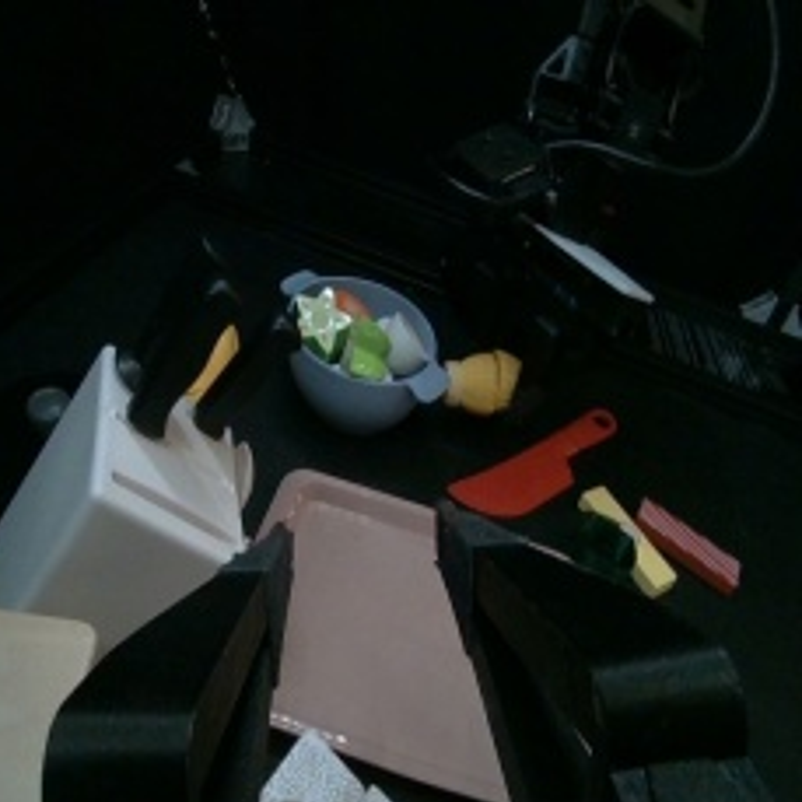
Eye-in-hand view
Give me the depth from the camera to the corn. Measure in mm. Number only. 465
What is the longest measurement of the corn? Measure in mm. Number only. 55
